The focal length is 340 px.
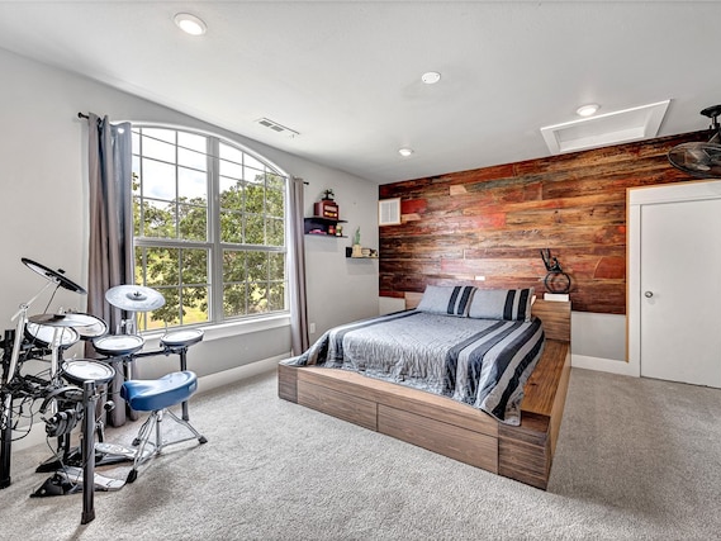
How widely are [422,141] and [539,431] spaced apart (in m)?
2.78

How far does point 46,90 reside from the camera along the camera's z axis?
2279 millimetres

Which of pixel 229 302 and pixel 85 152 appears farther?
pixel 229 302

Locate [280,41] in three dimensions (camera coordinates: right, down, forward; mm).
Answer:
(-458, -1327, 1954)

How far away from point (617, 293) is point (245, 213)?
159 inches

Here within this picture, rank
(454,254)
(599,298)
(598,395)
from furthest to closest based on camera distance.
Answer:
(454,254), (599,298), (598,395)

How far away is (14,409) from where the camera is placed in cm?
218

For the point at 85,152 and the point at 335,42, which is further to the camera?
the point at 85,152

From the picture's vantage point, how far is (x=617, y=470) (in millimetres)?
1864

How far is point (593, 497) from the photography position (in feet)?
5.47

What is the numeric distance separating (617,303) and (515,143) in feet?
6.65

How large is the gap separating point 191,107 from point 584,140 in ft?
12.7

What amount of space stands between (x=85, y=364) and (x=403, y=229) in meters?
4.06

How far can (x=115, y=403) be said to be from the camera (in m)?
2.45

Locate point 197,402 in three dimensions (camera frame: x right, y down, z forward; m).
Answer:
(-1.38, 1.12, 2.88)

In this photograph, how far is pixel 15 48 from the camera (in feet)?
6.95

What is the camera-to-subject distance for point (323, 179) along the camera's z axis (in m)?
4.32

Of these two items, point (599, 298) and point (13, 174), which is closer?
point (13, 174)

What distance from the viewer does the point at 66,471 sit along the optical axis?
1877mm

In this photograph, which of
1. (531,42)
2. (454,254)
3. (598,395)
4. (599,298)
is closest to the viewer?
(531,42)

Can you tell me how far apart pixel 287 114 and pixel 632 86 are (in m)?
2.63

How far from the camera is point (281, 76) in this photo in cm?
232

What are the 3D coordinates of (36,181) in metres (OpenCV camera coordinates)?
(-2.09, -0.57, 2.23)
